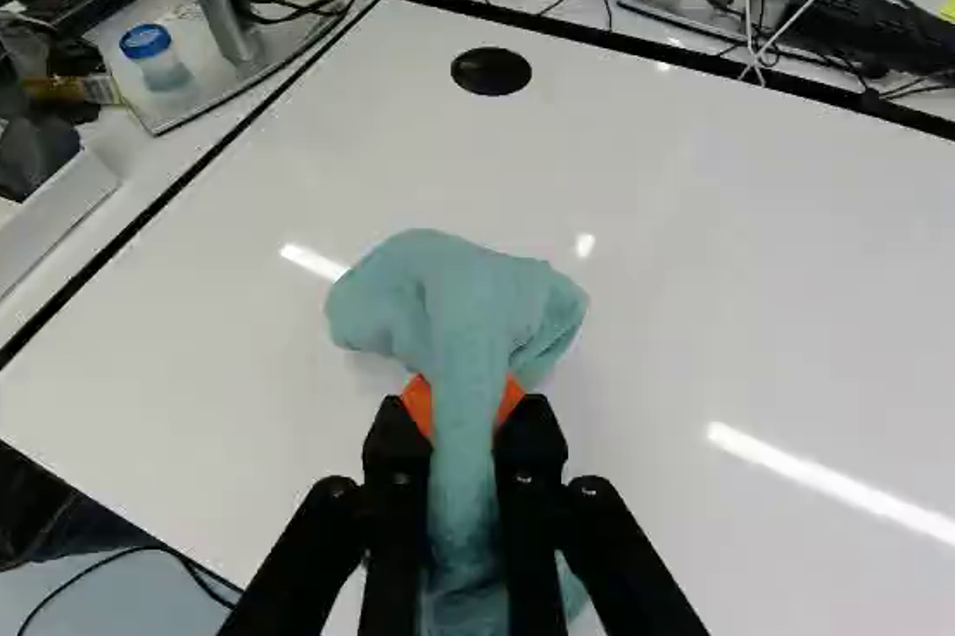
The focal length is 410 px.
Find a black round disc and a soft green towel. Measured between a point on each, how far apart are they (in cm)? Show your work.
Black round disc: pixel (487, 71), depth ~ 44.9 cm
Soft green towel: pixel (465, 313), depth ~ 13.9 cm
Difference in the image plane ~ 26.7 cm
Depth difference = 44.9 - 13.9 = 31.0 cm
Distance = sqrt(difference in the image plane**2 + depth difference**2) = sqrt(26.7**2 + 31.0**2) = 40.9 cm
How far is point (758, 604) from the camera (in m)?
0.22
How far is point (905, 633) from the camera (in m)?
0.21
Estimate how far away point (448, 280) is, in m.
0.15
